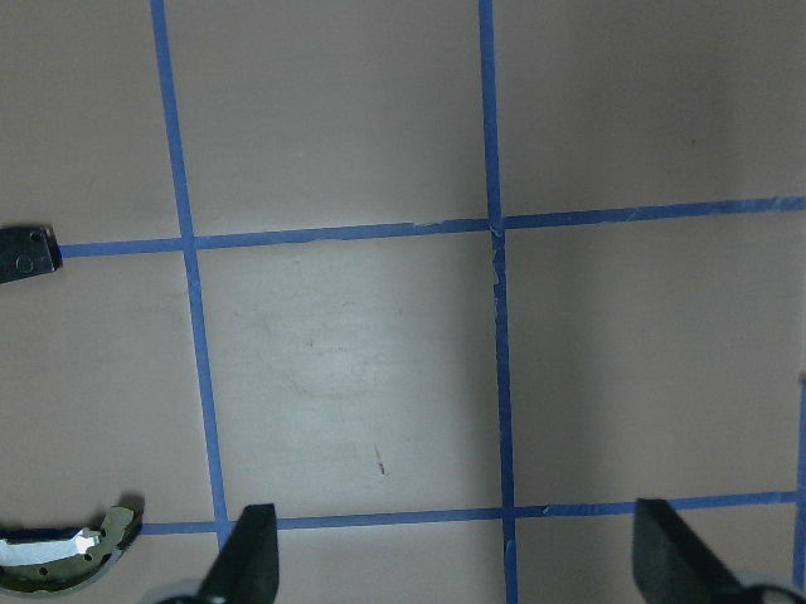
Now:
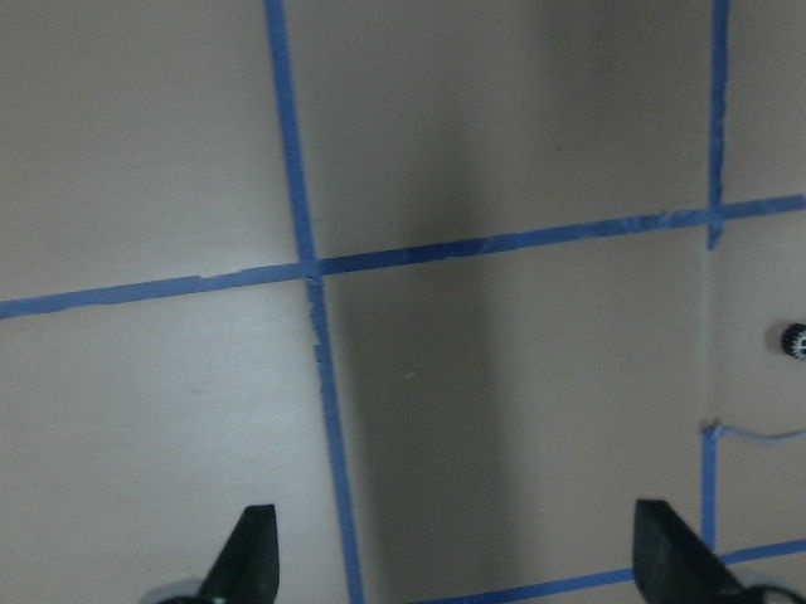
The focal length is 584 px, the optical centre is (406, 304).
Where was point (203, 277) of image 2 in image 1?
[415, 224]
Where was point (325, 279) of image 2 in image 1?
[507, 232]
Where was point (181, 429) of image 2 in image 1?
[383, 342]
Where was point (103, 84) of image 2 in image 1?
[365, 79]
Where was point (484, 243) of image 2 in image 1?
[631, 212]
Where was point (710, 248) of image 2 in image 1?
out of view
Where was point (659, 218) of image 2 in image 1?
[772, 201]
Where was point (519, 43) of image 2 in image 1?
[671, 62]
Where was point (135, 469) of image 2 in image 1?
[344, 371]
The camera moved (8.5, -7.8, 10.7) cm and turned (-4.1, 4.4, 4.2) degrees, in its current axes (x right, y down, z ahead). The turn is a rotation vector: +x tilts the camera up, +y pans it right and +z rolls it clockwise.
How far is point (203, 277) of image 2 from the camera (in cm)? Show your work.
Match in image 1: (415, 224)
Lens distortion: small
With the camera's turn undone = (415, 224) rotated by (4.1, -4.4, -4.2) degrees = (362, 182)
Disparity in x = 362 - 203 = 159 px
Pixels from centre = 362 - 406 = -44 px
Depth = (focal length * move right - pixels from centre * move ahead) / disparity = (584 * 8.5 - (-44) * 10.7) / 159 = (4964 - (-470.8)) / 159 = 5434.8 / 159 = 34.2 cm
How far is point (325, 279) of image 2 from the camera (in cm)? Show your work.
Match in image 1: (507, 232)
Lens distortion: small
With the camera's turn undone = (507, 232) rotated by (4.1, -4.4, -4.2) degrees = (455, 184)
Disparity in x = 455 - 325 = 130 px
Pixels from centre = 455 - 406 = 49 px
Depth = (focal length * move right - pixels from centre * move ahead) / disparity = (584 * 8.5 - 49 * 10.7) / 130 = (4964 - 524.3) / 130 = 4439.7 / 130 = 34.2 cm
